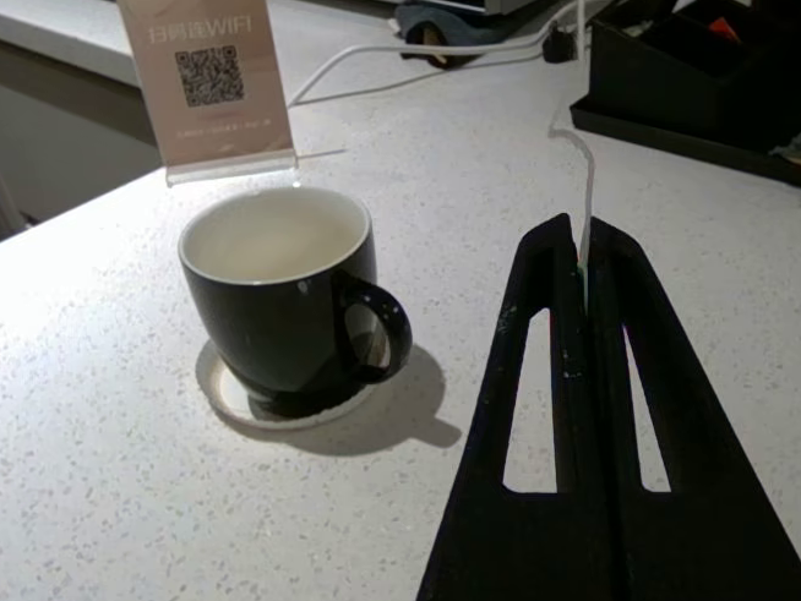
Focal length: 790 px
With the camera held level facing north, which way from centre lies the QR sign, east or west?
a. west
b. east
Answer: a
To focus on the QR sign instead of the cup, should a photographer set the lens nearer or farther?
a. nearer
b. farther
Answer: b
